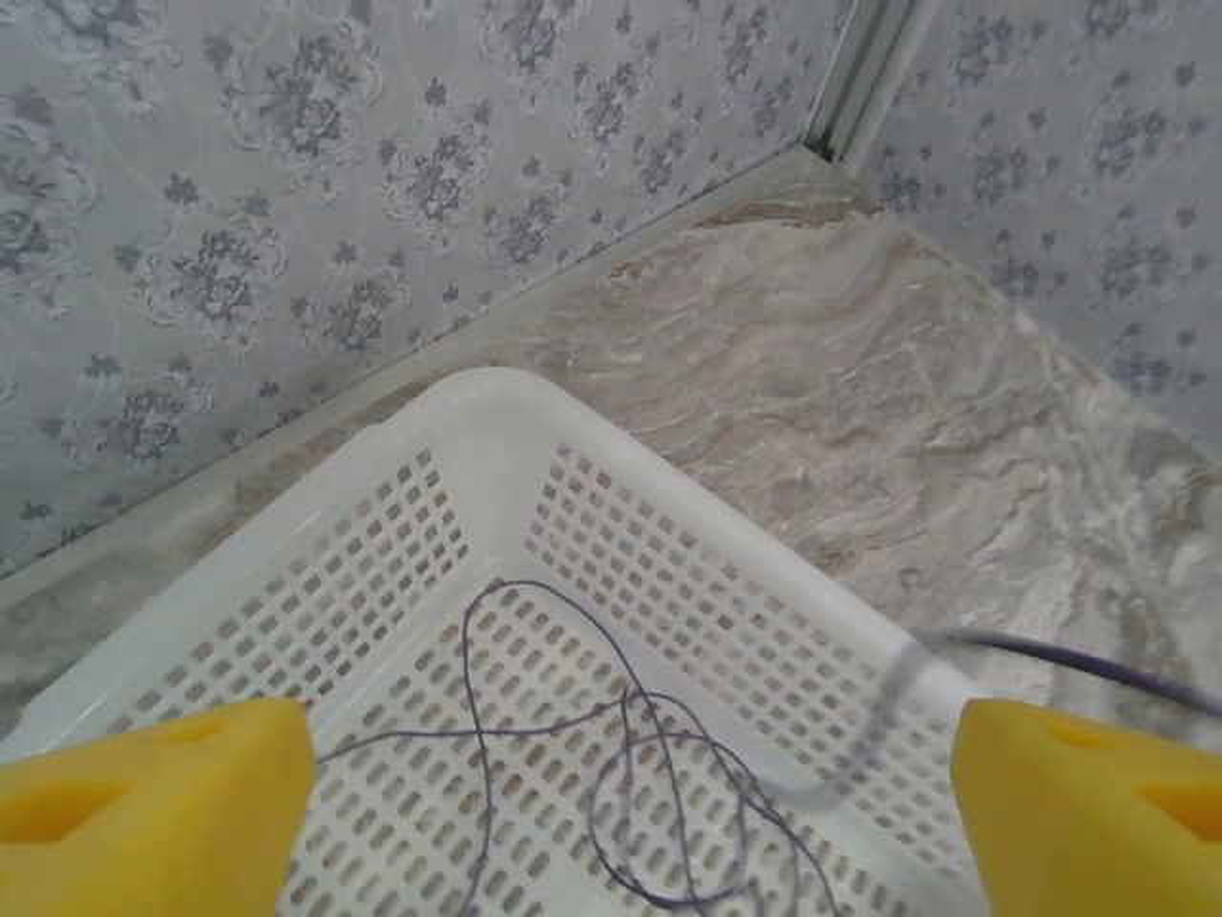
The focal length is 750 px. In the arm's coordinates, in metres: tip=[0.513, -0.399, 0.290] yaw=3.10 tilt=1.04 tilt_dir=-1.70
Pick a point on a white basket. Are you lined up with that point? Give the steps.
White basket: pixel (329, 606)
Going straight down, the gripper lands at: (544, 886)
Gap right in the image ≈ -0.092 m
Gap up in the image ≈ 0.093 m
Image right, in the arm's axes = (cos(yaw), sin(yaw)) = (cos(3.10), sin(3.10)) = (-0.999, 0.042)
Image up, in the arm's axes = (-sin(yaw), cos(yaw)) = (-0.042, -0.999)
Move = gap right × image right + gap up × image up = -0.092 × (-0.999, 0.042) + 0.093 × (-0.042, -0.999) = (0.088, -0.097) m
Goal = tip + move = (0.513, -0.399) + (0.088, -0.097) = (0.601, -0.496) m
Length of the move = √(0.088² + (-0.097)²) = 0.131 m
Lined up (within 0.02 m)? 0.131 ≥ 0.02, so no
